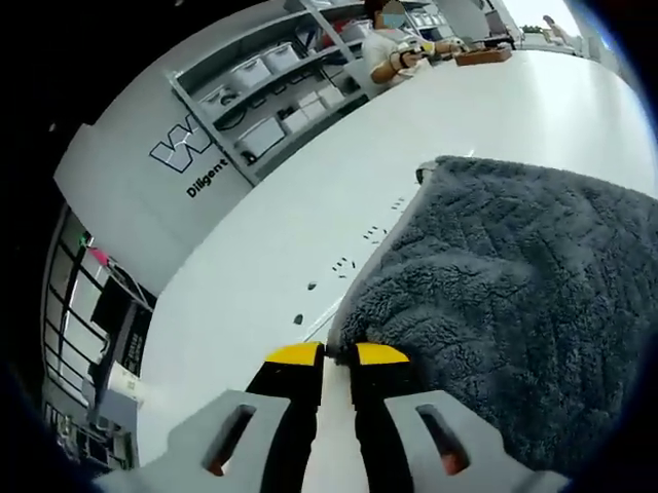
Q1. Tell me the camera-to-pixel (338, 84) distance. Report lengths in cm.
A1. 212.5

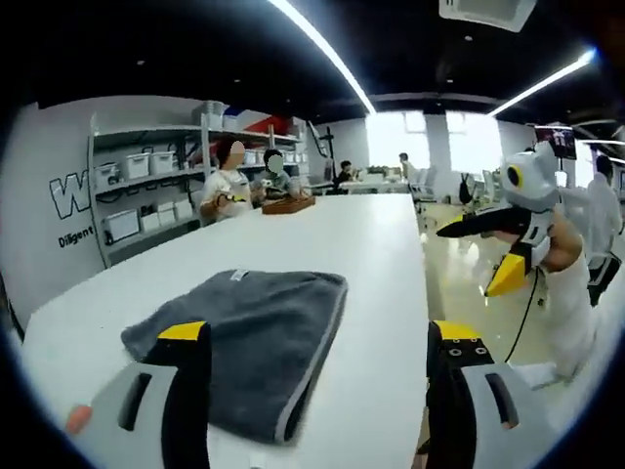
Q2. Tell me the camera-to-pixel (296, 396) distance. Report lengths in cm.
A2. 16.6

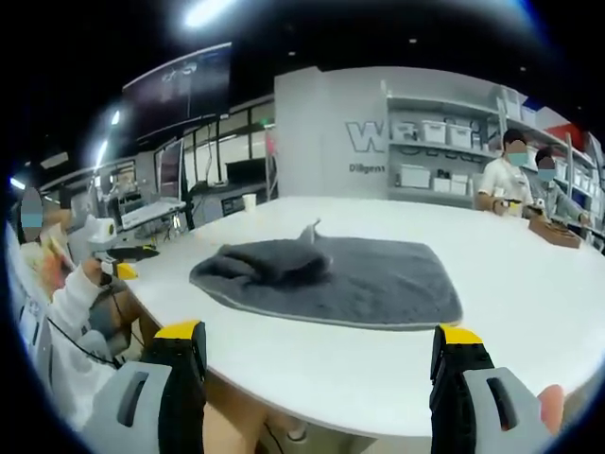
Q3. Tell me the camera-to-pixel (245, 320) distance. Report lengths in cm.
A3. 27.9

